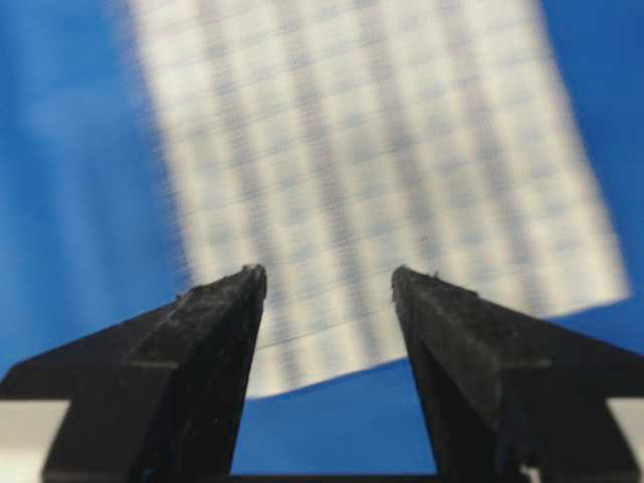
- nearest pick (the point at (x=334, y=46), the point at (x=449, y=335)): point at (x=449, y=335)
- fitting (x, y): not visible
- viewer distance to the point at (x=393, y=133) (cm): 22.5
